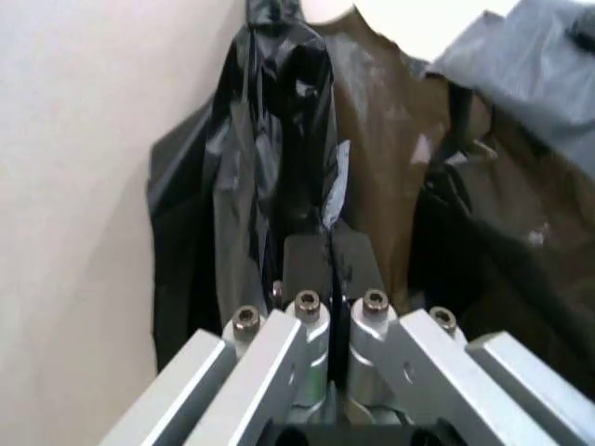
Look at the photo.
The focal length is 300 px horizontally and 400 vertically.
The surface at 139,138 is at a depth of 332 millimetres.
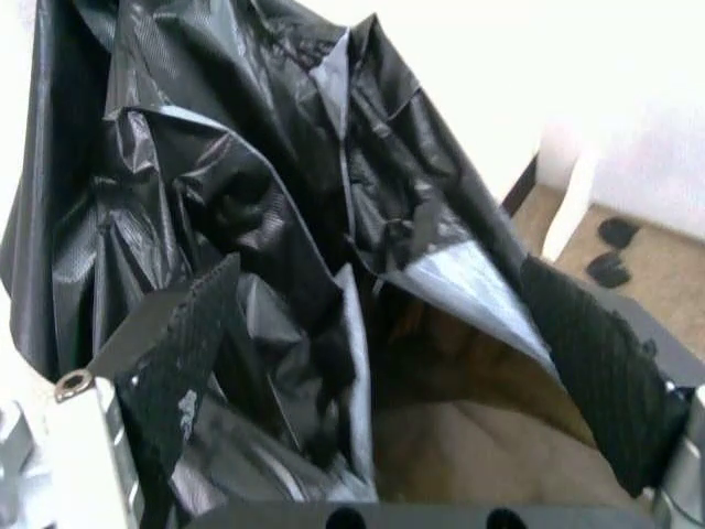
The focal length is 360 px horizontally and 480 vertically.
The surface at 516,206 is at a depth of 783 millimetres.
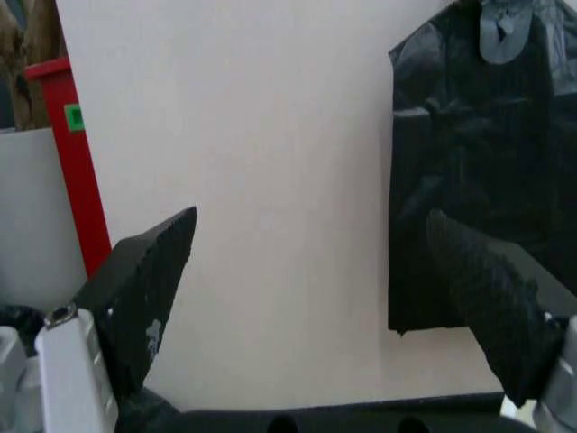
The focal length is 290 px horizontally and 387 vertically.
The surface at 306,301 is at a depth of 530 millimetres.
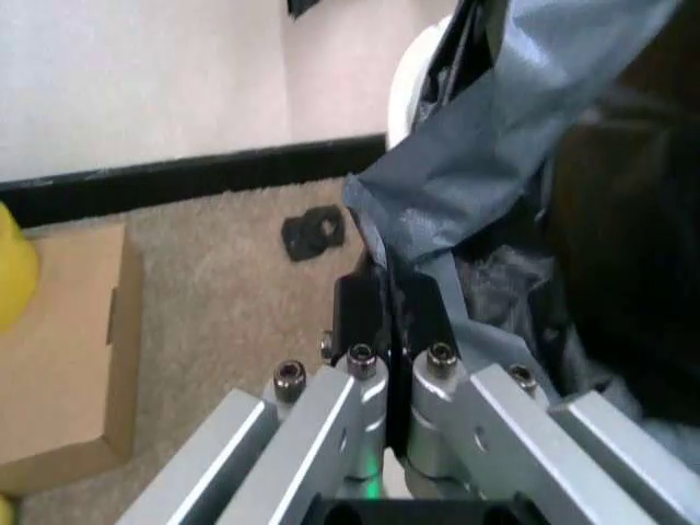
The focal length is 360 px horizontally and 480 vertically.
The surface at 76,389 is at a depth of 315 millimetres.
